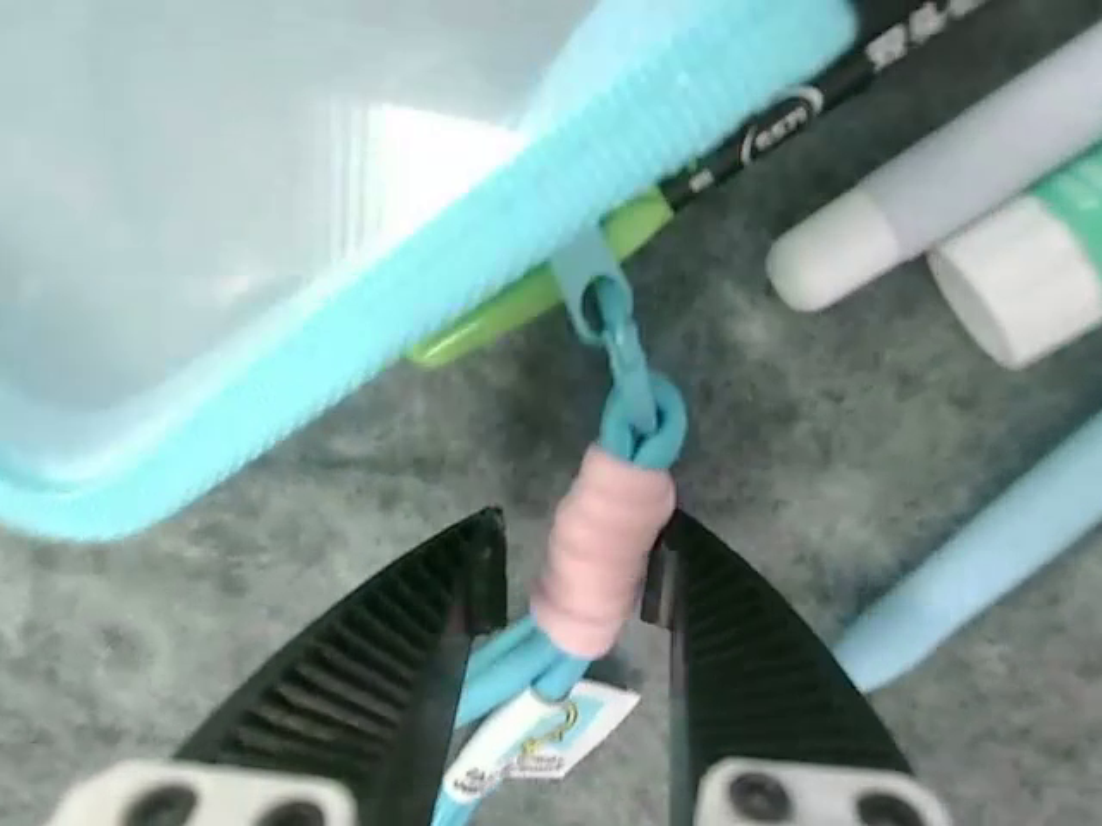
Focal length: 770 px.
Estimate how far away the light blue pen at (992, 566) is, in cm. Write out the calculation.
Physical span ≈ 1.3 cm
Opposite edges: (961, 529), (1013, 590)
Span in pixels = sqrt((1013 - 961)^2 + (590 - 529)^2) = 80 px
Depth = focal length * physical span / span in pixels = 770 * 1.3 / 80 = 12.5 cm
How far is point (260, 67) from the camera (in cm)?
10.3
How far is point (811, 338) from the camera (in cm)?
11.6
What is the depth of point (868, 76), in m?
0.098
